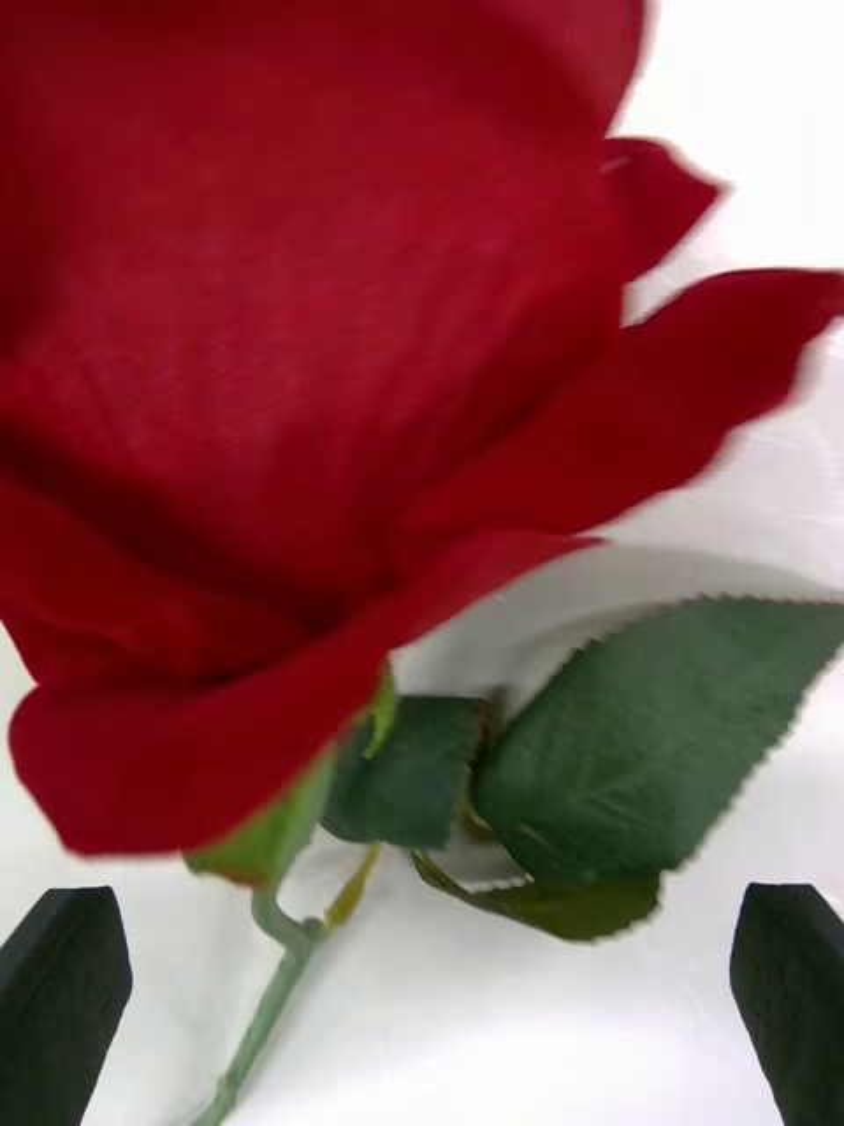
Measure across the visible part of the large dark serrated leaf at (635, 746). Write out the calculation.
True size ≈ 5.6 cm
Opposite edges: (531, 872), (757, 601)
Size in the image = √((757 − 531)² + (872 − 601)²) = 353 px
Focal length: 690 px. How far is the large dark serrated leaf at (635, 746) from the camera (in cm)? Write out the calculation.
Distance from the camera = focal length × true size / size in the image = 690 × 5.6 / 353 = 10.9 cm
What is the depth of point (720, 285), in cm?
9.3
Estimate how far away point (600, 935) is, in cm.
10.5
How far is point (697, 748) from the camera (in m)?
0.10
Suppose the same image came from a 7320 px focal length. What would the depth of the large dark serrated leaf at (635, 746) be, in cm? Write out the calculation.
Distance from the camera = focal length × true size / size in the image = 7320 × 5.6 / 353 = 116.1 cm
